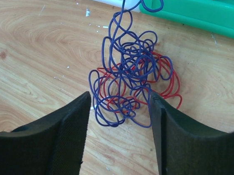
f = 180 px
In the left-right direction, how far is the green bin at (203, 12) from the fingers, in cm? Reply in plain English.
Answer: 7.8 cm right to line up with the green bin at (203, 12).
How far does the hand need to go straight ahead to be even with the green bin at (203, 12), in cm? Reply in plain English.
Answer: The green bin at (203, 12): 7.5 cm.
